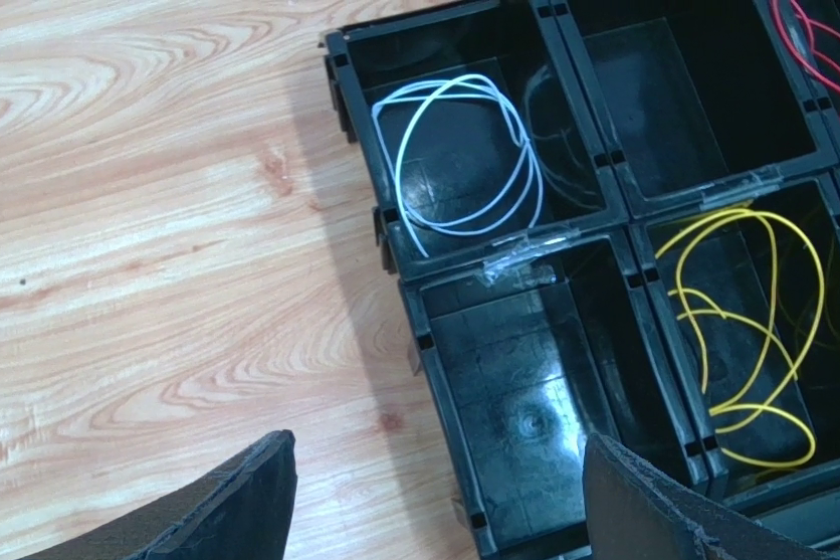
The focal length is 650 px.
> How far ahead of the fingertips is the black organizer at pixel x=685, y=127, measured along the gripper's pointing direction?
Roughly 31.2 cm ahead of the tips.
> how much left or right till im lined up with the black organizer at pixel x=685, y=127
My estimate is 15.7 cm to the right.
